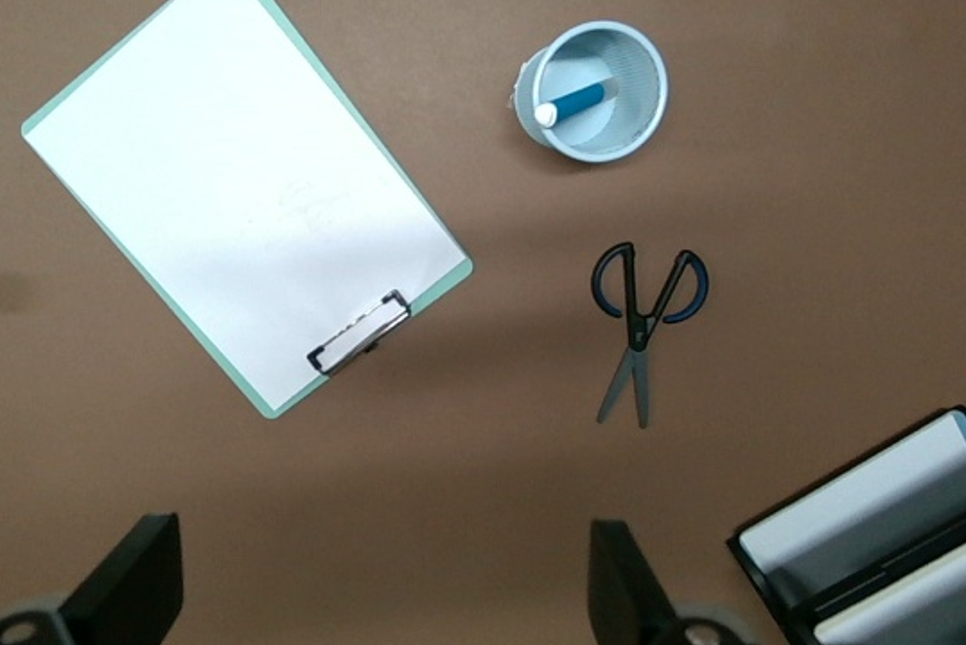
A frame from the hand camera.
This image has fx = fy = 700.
Relative to the gripper's fingertips, the blue marker near column 550, row 114 is positioned 8.5 cm to the right, 13.4 cm up and 28.9 cm forward.
